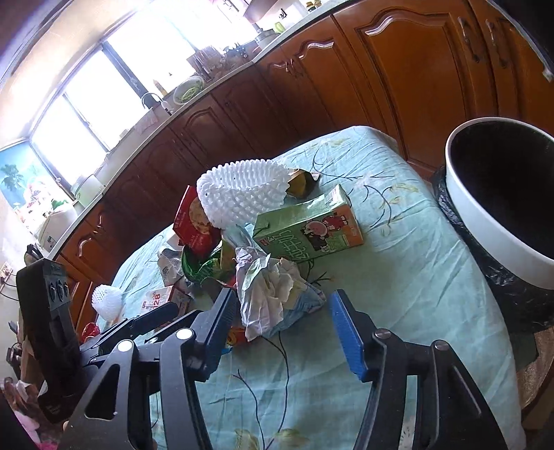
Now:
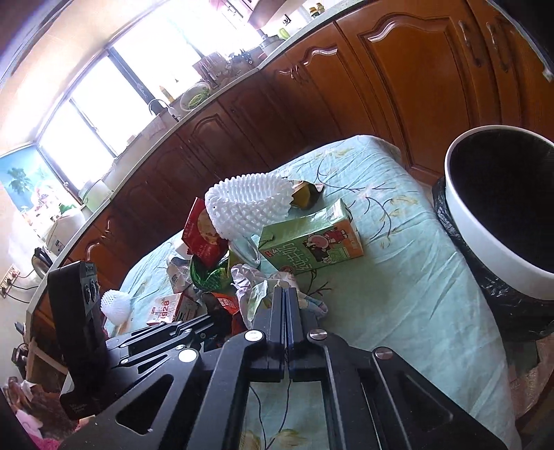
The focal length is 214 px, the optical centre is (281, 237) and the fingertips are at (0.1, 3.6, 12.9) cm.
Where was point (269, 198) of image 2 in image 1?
[264, 185]
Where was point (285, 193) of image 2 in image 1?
[281, 179]
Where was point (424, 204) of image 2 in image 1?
[424, 192]
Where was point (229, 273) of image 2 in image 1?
[221, 264]
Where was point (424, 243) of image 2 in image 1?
[427, 231]
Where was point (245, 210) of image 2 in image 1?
[239, 197]
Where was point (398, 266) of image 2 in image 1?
[400, 254]
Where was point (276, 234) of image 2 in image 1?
[272, 222]
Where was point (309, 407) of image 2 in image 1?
[310, 405]
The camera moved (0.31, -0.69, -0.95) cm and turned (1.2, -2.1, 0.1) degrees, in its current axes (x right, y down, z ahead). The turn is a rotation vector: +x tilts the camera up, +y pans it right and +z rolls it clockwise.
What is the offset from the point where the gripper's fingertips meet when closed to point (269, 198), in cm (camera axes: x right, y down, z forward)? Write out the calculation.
Match in image 1: (264, 185)
Lens distortion: small
Without the rotation = (264, 185) rotated by (-1.2, 2.1, -0.1) degrees = (272, 190)
Disparity in y = 190 - 198 = -8 px, too small to triangulate
Estimated depth ≈ 19.1 cm
Right of the camera = (x - centre x) × depth / focal length = (269 - 281) × 19.1 / 214 = -1.1 cm
Down from the camera = (y - centre y) × depth / focal length = (198 - 237) × 19.1 / 214 = -3.5 cm
From the fingertips = (right, down, depth) - fingertips = (-1.1, -3.5, 19.1) - (0.1, 3.6, 12.9) = (-1.2, -7.1, 6.2) cm
Between the fingers? no
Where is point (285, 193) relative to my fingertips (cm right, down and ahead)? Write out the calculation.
Match in image 1: (281, 179)
Lens distortion: small
Without the rotation = (281, 179) rotated by (-1.2, 2.1, -0.1) degrees = (289, 184)
Disparity in y = 184 - 193 = -9 px, too small to triangulate
Estimated depth ≈ 19.5 cm
Right of the camera = (x - centre x) × depth / focal length = (285 - 281) × 19.5 / 214 = 0.4 cm
Down from the camera = (y - centre y) × depth / focal length = (193 - 237) × 19.5 / 214 = -4.0 cm
From the fingertips = (right, down, depth) - fingertips = (0.4, -4.0, 19.5) - (0.1, 3.6, 12.9) = (0.3, -7.6, 6.6) cm
Between the fingers? no
